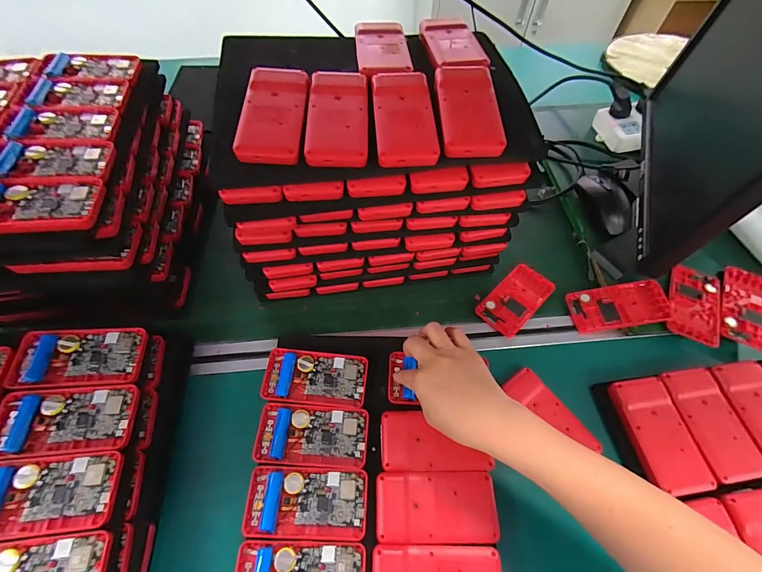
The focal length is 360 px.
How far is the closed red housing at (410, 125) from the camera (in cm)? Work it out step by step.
Edges: (401, 72), (410, 167)
Physical span ~ 10.0 cm
Span in pixels = sqrt((410 - 401)**2 + (167 - 72)**2) = 95 px
Depth = focal length * physical span / span in pixels = 360 * 10.0 / 95 = 37.9 cm
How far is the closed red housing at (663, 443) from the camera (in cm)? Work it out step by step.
Edges: (626, 380), (689, 495)
Physical span ~ 15.1 cm
Span in pixels = sqrt((689 - 626)**2 + (495 - 380)**2) = 131 px
Depth = focal length * physical span / span in pixels = 360 * 15.1 / 131 = 41.5 cm
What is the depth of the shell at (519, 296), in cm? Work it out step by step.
Edges: (538, 273), (490, 326)
Physical span ~ 10.3 cm
Span in pixels = sqrt((538 - 490)**2 + (326 - 273)**2) = 72 px
Depth = focal length * physical span / span in pixels = 360 * 10.3 / 72 = 51.5 cm
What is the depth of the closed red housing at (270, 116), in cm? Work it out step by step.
Edges: (270, 68), (270, 164)
Physical span ~ 10.0 cm
Span in pixels = 164 - 68 = 96 px
Depth = focal length * physical span / span in pixels = 360 * 10.0 / 96 = 37.5 cm
